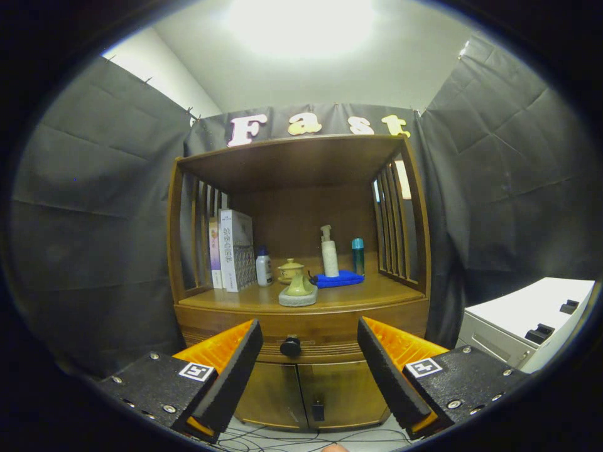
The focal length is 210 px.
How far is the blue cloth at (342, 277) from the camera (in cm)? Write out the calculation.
Physical size: about 12.0 cm
Endpoints: (317, 281), (360, 275)
Apparent size = sqrt((360 - 317)^2 + (281 - 275)^2) = 43 px
Depth = focal length * physical size / apparent size = 210 * 12.0 / 43 = 58.6 cm
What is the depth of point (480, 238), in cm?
76.9
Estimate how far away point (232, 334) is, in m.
0.12
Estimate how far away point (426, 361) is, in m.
0.06
